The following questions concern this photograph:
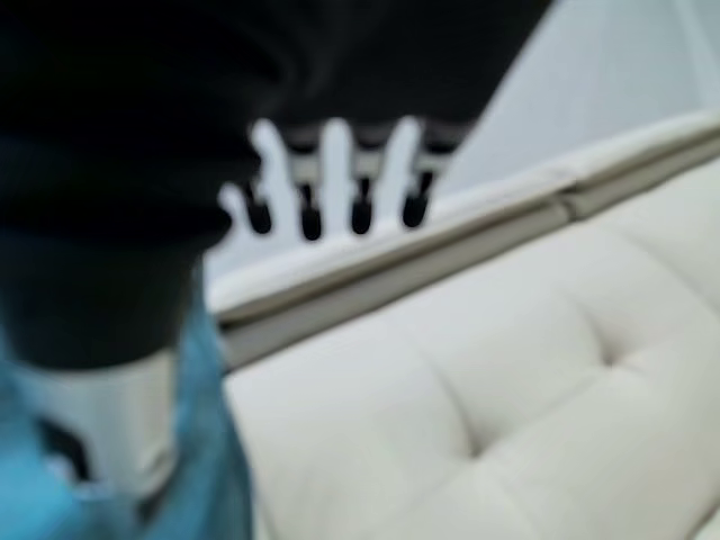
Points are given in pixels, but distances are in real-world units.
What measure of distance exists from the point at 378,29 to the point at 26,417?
0.343ft

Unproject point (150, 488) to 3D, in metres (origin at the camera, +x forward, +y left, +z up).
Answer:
(0.078, 0.042, -0.044)

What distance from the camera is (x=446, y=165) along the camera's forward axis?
0.386 ft

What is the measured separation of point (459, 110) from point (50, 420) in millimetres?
106

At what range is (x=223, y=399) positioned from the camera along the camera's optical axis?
0.104m

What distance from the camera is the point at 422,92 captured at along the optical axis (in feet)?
0.255

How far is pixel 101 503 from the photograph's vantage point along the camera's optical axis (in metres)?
0.076

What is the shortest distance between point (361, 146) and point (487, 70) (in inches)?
1.69

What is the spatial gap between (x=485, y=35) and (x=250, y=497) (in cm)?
14.0

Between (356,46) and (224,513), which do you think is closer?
(356,46)

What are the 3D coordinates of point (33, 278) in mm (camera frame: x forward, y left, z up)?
(51, 45, 1)

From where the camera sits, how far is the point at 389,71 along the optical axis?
0.071 metres

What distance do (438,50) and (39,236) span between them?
0.073 metres

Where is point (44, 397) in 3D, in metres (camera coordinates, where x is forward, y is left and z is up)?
(0.063, 0.053, -0.019)

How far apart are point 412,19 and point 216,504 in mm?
120

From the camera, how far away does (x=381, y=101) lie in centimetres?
7.8

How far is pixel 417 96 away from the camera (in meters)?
0.079

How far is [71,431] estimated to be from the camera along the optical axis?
66mm

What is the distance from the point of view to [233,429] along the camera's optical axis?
0.350 ft

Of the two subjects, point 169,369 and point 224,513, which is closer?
point 169,369
